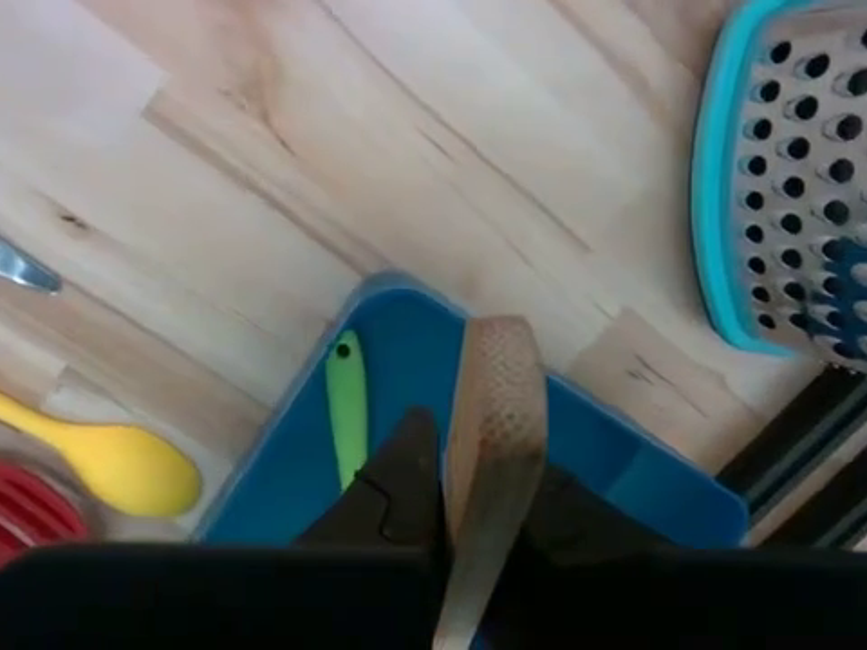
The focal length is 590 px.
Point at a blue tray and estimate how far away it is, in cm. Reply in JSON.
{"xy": [284, 488], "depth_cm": 28.5}
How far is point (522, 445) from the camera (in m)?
0.06
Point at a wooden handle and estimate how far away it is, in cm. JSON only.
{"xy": [495, 445], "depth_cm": 6.1}
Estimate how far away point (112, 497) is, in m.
0.28
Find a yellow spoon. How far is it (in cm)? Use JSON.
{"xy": [139, 475], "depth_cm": 27.4}
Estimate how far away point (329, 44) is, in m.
0.23
